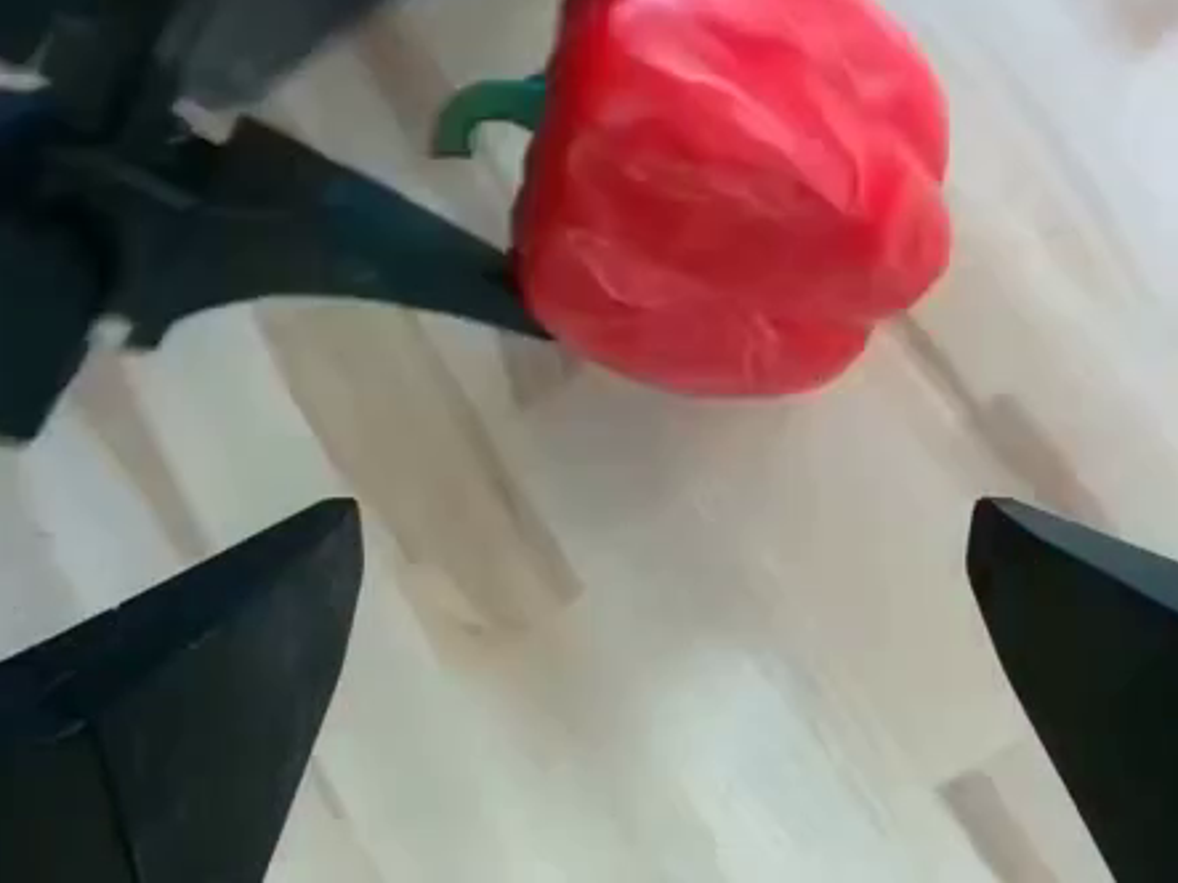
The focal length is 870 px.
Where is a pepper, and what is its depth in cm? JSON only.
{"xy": [735, 230], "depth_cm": 13.6}
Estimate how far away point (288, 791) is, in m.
0.09
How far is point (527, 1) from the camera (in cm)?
24.8
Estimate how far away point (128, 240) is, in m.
0.13
